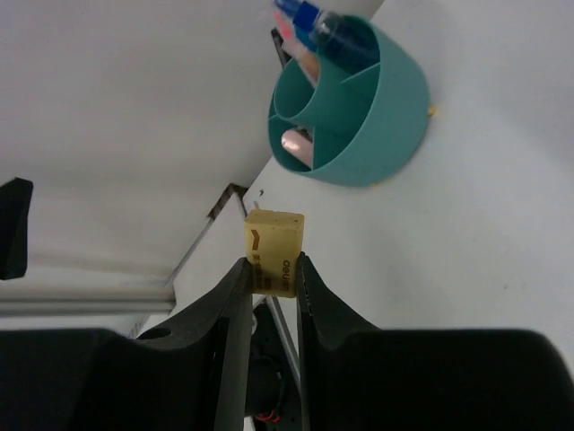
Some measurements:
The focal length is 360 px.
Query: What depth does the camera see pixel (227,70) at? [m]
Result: 0.450
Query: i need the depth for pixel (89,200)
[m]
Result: 0.542
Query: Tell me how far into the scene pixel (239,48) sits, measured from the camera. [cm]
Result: 43.3
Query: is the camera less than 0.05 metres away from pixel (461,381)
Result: Yes
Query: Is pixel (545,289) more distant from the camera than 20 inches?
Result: No
